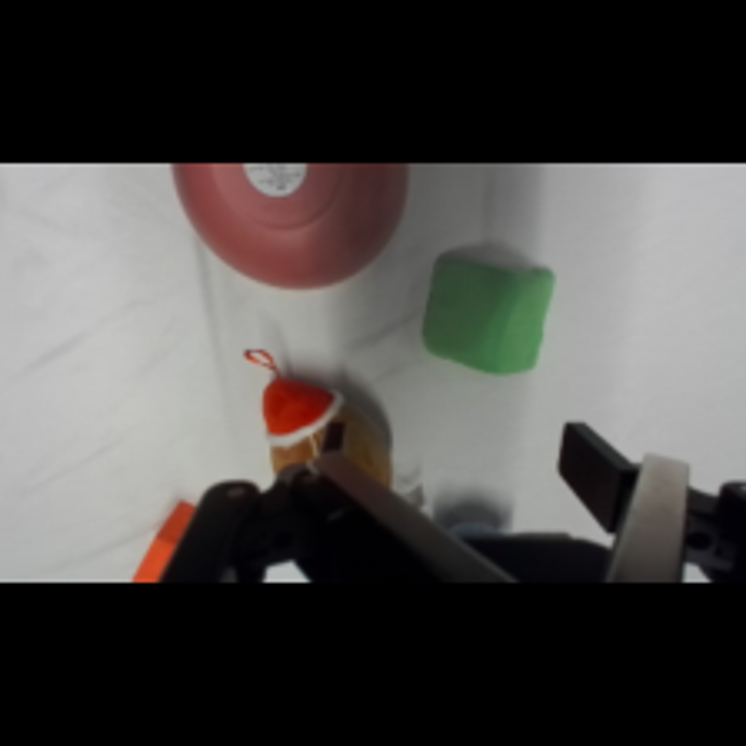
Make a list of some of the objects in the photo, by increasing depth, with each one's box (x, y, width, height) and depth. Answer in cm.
1. red bowl: [173, 163, 233, 127]; 26.3 cm
2. green block: [423, 256, 133, 120]; 30.1 cm
3. plush toy with santa hat: [246, 350, 147, 136]; 30.1 cm

